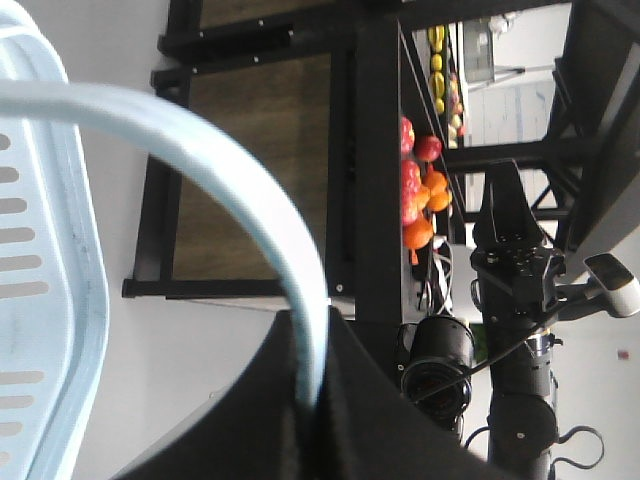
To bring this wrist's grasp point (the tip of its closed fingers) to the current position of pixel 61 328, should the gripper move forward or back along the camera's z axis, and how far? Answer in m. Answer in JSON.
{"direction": "forward", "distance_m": 0.132}

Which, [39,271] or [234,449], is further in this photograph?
[39,271]

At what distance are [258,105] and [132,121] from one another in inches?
50.32

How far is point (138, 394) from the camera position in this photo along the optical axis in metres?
1.399

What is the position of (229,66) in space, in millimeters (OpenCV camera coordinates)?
(-225, -442, 1419)

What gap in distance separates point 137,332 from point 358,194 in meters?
0.770

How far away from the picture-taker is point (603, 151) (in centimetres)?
179.2

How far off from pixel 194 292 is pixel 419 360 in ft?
2.828

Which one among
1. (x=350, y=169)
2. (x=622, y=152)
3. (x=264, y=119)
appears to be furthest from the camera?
(x=622, y=152)

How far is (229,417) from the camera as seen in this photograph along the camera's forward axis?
7.2 centimetres

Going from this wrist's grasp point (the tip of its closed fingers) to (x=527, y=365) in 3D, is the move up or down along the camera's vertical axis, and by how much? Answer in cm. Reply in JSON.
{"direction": "down", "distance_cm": 9.4}

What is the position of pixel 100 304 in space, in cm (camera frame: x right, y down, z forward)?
(-11.4, 4.6, 27.3)

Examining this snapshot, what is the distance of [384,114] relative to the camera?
1135 mm

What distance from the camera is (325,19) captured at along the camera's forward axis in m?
1.315

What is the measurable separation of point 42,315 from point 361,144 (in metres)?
0.947

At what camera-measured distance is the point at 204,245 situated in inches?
50.68

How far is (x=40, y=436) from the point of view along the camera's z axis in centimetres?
24.3

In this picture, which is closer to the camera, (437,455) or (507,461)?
(437,455)

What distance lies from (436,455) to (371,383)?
0.070 feet

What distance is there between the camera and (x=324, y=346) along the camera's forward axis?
9.5 centimetres

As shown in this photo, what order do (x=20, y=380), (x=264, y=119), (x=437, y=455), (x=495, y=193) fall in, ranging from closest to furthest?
1. (x=437, y=455)
2. (x=20, y=380)
3. (x=495, y=193)
4. (x=264, y=119)

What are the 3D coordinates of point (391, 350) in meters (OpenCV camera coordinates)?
(0.089, 0.139, 0.528)

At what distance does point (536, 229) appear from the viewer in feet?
1.356

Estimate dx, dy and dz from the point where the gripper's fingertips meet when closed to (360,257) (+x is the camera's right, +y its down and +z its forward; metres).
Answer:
(0.114, 0.051, 0.952)

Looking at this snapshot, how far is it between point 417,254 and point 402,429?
162.5 centimetres

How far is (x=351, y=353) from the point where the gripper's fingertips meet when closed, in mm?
29

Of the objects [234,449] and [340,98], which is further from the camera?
[340,98]
